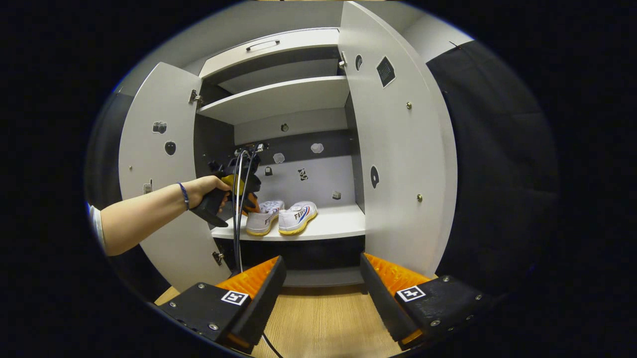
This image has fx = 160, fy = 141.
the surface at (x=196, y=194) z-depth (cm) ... 22.6
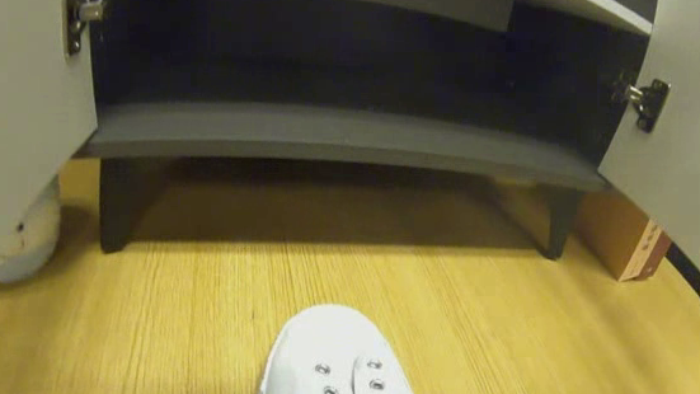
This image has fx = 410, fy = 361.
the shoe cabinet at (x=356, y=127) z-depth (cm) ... 30.9
